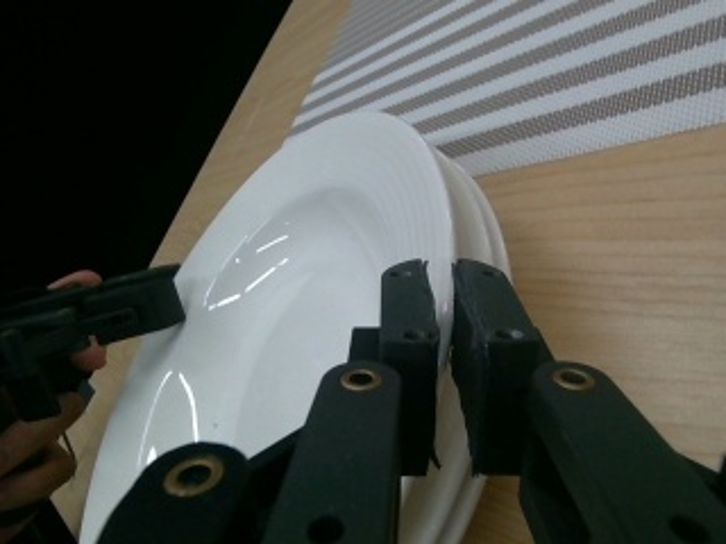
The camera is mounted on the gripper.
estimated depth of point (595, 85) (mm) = 190
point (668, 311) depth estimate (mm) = 133
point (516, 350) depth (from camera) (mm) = 74
